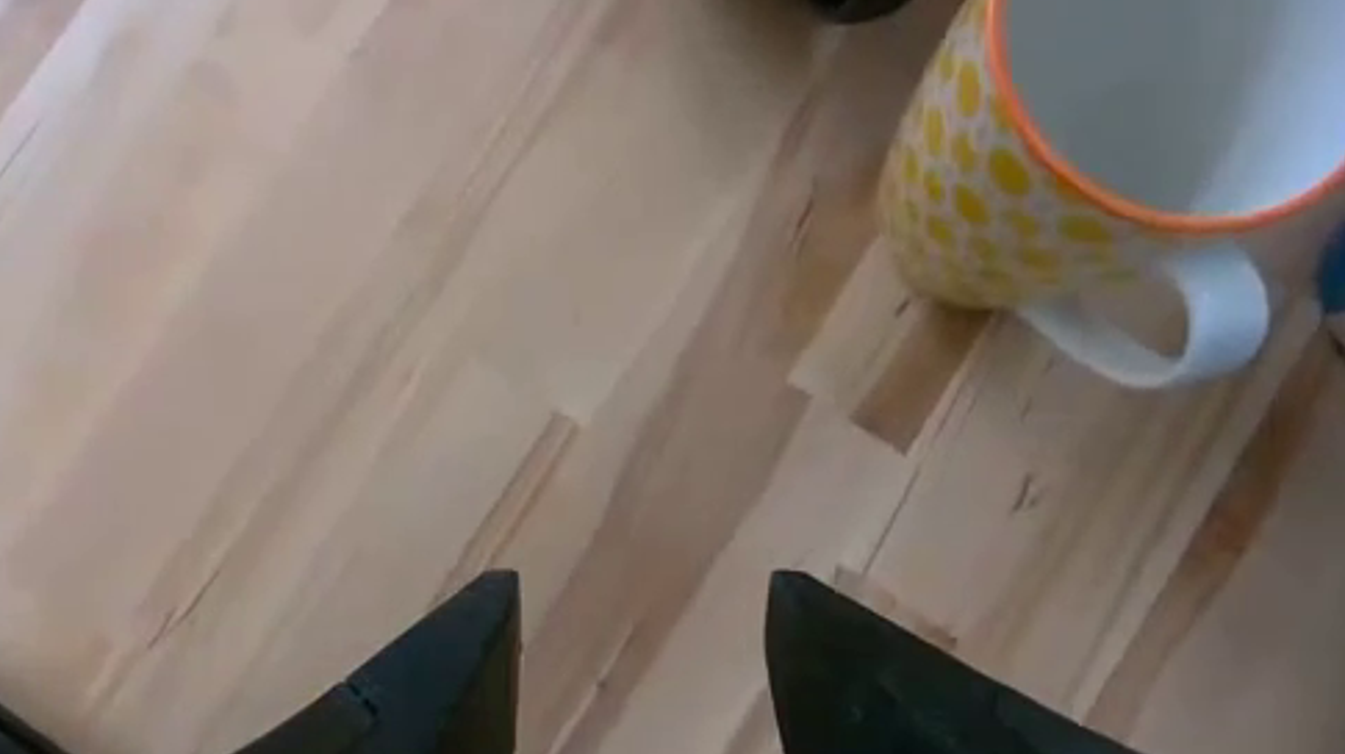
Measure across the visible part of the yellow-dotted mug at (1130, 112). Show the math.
Physical size ≈ 8.1 cm
Edge pixels: (953, 31), (1314, 196)
Apparent size = √((1314 - 953)² + (196 - 31)²) = 397 px
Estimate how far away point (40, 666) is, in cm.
28.0
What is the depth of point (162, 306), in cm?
29.0
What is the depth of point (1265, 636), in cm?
27.3
